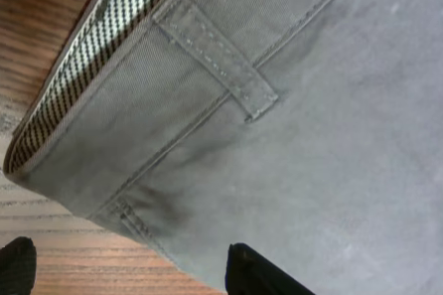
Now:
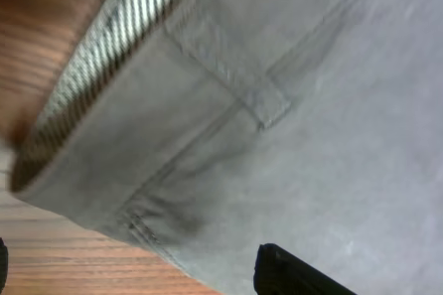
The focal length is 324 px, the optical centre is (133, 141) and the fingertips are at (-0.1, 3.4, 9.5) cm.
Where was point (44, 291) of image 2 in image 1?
out of view
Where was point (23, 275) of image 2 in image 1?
[44, 282]
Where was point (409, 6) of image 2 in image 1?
[395, 2]
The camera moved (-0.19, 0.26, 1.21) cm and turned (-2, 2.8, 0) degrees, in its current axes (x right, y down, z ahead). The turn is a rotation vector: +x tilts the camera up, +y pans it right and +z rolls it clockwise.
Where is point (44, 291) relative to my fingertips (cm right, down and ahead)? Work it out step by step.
Match in image 1: out of view, so can't triangulate
Depth ≈ 15.5 cm
Right of the camera = (x - centre x) · depth / focal length = (44 - 133) · 15.5 / 324 = -4.3 cm
Down from the camera = (y - centre y) · depth / focal length = (291 - 141) · 15.5 / 324 = 7.2 cm
From the fingertips = (right, down, depth) - fingertips = (-4.3, 7.2, 15.5) - (-0.1, 3.4, 9.5) = (-4.2, 3.8, 6.0) cm
Between the fingers? no
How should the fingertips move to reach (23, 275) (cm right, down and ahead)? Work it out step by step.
Match in image 1: (44, 282)
Lens distortion: small
Corrected for the turn = (44, 282) rotated by (2, -2.8, 0) degrees = (28, 271)
Shift in x = 28 - 23 = 5 px, too small to triangulate
Depth ≈ 14.6 cm
Right of the camera = (x - centre x) · depth / focal length = (23 - 133) · 14.6 / 324 = -5.0 cm
Down from the camera = (y - centre y) · depth / focal length = (275 - 141) · 14.6 / 324 = 6.0 cm
From the fingertips = (right, down, depth) - fingertips = (-5.0, 6.0, 14.6) - (-0.1, 3.4, 9.5) = (-4.9, 2.6, 5.1) cm
Between the fingers? no
